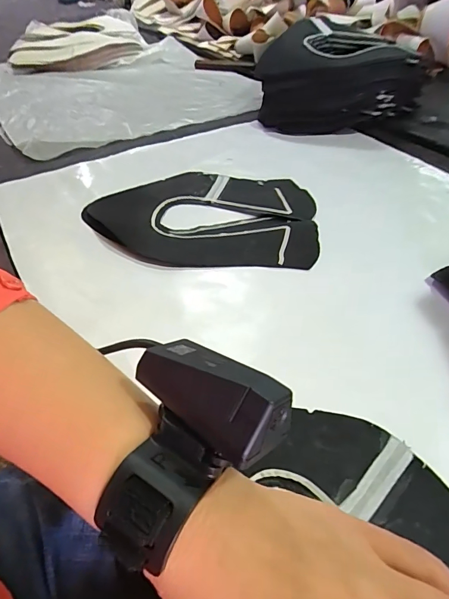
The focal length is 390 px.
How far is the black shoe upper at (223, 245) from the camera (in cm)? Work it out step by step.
Opposite edges: (82, 219), (316, 222)
Real span: about 24.7 cm
Apparent span = sqrt((316 - 82)^2 + (222 - 219)^2) = 234 px
Distance from the camera = focal length * real span / apparent span = 390 * 24.7 / 234 = 41.2 cm
